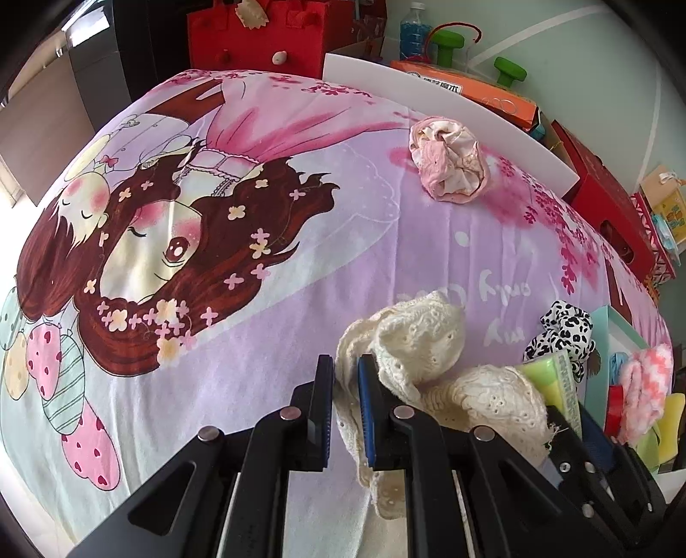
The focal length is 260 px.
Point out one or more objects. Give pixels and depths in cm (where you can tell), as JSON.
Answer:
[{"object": "cream lace cloth", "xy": [420, 339]}, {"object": "pink cartoon bedsheet", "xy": [257, 386], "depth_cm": 12.2}]

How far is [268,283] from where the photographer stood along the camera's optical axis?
0.473 ft

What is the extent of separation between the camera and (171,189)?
0.520 ft

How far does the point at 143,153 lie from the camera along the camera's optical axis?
0.163 meters

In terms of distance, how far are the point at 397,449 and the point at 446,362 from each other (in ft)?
0.171

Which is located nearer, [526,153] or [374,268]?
[374,268]

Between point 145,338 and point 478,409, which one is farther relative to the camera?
point 145,338

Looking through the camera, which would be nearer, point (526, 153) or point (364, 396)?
point (364, 396)

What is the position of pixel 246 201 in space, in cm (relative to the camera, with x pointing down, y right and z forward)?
(-6.4, -6.5, 16.4)

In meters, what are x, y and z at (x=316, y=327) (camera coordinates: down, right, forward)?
(0.017, -0.013, 0.139)

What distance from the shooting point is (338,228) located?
0.166 metres

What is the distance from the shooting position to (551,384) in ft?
0.349

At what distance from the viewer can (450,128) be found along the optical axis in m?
0.157

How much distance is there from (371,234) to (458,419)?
0.399 feet

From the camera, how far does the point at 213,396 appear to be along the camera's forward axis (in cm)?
11.6

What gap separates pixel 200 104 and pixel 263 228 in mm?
208

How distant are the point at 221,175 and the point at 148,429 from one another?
0.178 metres

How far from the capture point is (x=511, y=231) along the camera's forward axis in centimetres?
20.0
